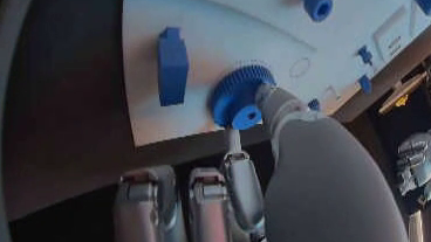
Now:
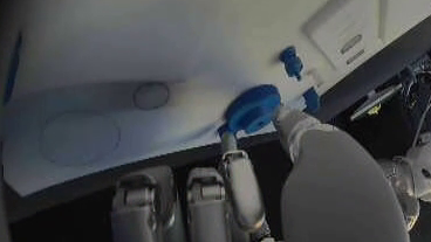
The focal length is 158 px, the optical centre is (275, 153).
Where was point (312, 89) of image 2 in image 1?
[365, 75]
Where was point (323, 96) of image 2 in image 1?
[372, 81]
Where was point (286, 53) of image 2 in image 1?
[362, 50]
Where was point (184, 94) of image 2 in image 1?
[312, 69]
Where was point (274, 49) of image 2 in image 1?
[358, 47]
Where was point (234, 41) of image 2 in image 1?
[347, 41]
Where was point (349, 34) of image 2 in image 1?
[395, 36]
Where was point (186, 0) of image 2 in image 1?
[344, 18]
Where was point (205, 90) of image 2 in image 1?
[321, 69]
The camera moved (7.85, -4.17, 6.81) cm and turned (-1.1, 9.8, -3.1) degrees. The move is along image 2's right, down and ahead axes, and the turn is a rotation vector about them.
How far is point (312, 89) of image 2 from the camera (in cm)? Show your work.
In image 1: (365, 75)
Lens distortion: too large to triangulate
Depth by eye ≈ 20.9 cm
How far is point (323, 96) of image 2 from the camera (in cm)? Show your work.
In image 1: (372, 81)
Lens distortion: too large to triangulate
Depth by eye ≈ 28.1 cm
